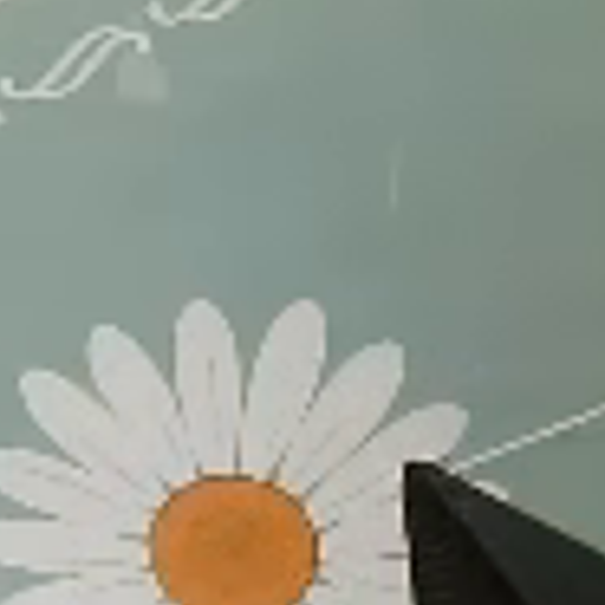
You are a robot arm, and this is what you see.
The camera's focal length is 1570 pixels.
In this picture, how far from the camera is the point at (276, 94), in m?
Looks like 0.317 m.
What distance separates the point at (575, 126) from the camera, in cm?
It's 31.7 cm away.
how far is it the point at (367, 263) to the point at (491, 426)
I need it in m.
About 0.045 m, straight-line.
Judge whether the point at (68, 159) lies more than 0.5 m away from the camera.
no
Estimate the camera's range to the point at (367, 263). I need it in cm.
32.8 cm or so.
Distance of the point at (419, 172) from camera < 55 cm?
yes
